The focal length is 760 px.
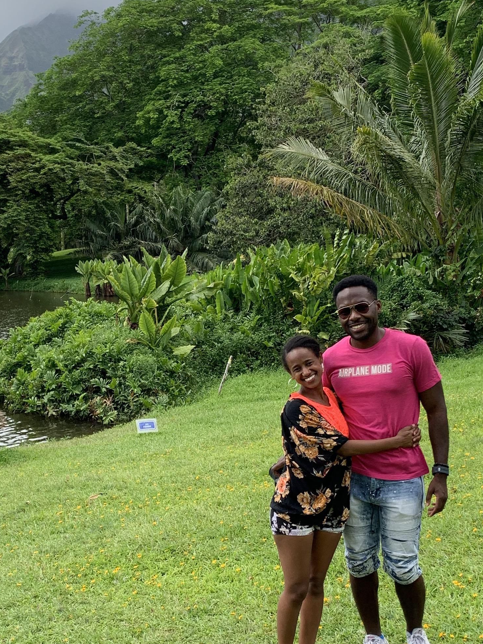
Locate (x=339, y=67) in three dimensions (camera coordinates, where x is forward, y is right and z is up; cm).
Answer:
(2220, 273, 716)

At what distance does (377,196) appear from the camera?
16.1 metres

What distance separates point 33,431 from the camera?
44.2ft

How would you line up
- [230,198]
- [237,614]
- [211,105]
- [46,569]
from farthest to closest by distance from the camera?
[211,105] → [230,198] → [46,569] → [237,614]

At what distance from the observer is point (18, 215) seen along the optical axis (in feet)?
121

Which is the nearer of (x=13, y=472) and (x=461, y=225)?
(x=13, y=472)

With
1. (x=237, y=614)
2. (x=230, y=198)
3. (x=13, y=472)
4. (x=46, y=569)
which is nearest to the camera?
(x=237, y=614)

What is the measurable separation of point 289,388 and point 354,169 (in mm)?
6729

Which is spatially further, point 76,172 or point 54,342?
point 76,172

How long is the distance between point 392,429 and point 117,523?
13.8 feet

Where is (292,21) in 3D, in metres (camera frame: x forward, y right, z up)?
(38.56, 2.43, 14.67)

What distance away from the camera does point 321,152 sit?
659 inches

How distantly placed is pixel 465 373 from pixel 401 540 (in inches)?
400

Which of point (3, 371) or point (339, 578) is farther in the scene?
point (3, 371)

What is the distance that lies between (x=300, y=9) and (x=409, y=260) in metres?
27.3

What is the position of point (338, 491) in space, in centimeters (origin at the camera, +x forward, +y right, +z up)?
(358, 46, -80)

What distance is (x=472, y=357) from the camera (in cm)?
1479

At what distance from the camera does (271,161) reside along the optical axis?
20.6 meters

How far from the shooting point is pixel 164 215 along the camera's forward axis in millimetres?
35391

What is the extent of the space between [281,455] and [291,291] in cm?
710

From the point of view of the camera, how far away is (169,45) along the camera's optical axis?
4107 centimetres

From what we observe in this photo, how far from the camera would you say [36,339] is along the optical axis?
1591cm

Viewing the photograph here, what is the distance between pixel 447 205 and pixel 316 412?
1270 cm
